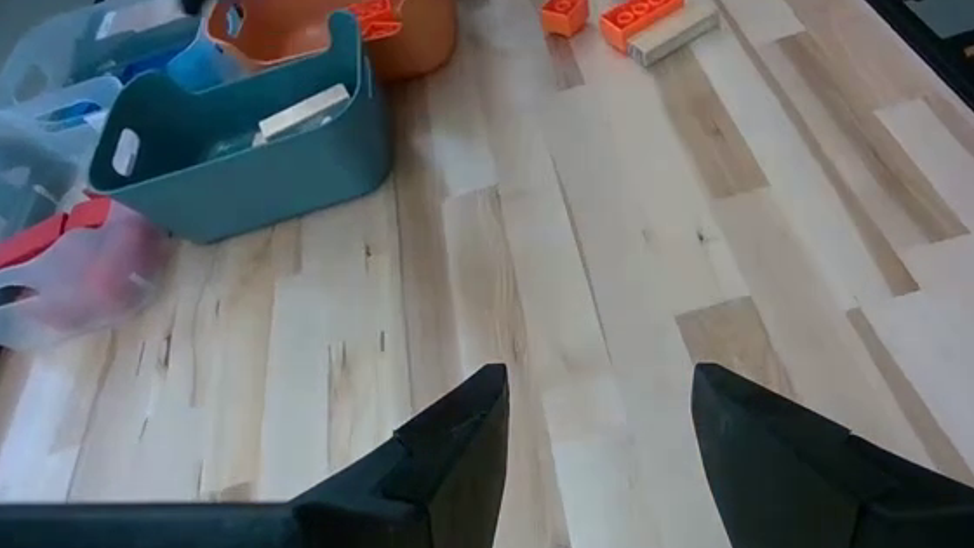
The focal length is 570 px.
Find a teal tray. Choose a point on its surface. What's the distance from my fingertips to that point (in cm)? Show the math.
Where the fingertips would meet: pixel (600, 393), depth ≈ 11.0 cm
Teal tray: pixel (216, 187), depth ≈ 38.9 cm
Ahead = object depth − fingertip depth = 38.9 − 11.0 = 27.9 cm
Right of the fingertips ≈ -24.1 cm
Down from the fingertips ≈ -9.4 cm
Straight-line distance = √(ahead² + right² + down²) = √(27.9² + (-24.1)² + (-9.4)²) = 38.0 cm
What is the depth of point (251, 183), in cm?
39.4
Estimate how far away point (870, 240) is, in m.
0.34
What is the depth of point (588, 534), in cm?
28.2
